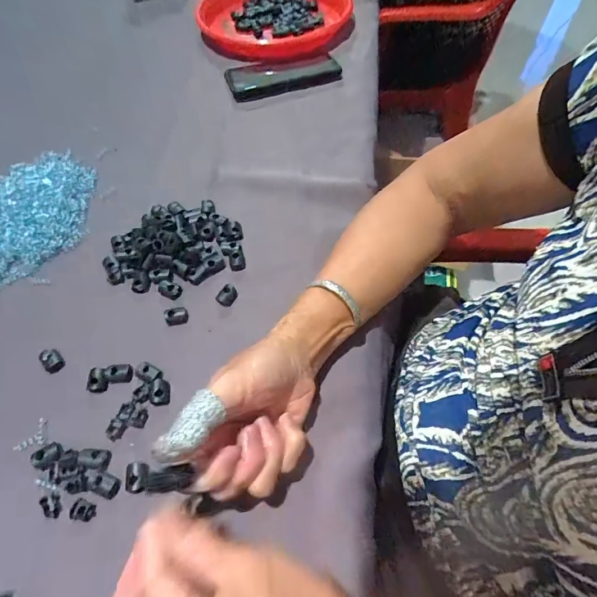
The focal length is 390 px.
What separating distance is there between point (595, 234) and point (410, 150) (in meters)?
0.985

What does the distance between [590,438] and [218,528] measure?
0.234 m

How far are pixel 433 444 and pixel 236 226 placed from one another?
276 mm

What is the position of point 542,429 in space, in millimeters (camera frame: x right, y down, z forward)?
(135, 73, 216)

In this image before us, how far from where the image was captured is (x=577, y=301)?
218mm

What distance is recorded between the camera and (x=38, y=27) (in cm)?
98.9

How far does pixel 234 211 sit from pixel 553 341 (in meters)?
0.317

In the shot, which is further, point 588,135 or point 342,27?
point 342,27

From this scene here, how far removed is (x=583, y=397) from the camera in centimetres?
20.0

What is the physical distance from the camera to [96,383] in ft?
1.077

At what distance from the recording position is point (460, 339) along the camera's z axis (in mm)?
328

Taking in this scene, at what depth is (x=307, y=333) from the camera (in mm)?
299

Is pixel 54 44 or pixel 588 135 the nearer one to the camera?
pixel 588 135

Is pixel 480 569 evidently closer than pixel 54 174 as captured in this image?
Yes

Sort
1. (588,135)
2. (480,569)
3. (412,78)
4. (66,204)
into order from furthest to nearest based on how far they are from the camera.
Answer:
(412,78) > (66,204) > (480,569) > (588,135)

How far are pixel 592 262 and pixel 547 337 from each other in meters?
0.049

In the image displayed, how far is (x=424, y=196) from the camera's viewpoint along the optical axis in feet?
1.102

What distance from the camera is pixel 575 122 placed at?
0.785 feet

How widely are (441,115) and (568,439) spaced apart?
40.78 inches

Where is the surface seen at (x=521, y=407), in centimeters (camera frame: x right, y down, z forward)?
(13.4, 6.5, 23.5)

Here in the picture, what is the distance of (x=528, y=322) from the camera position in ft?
0.830

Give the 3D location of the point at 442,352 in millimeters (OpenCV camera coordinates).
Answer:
(123, 46, 335)

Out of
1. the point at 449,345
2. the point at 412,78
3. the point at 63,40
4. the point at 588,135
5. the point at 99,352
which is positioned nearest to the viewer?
the point at 588,135
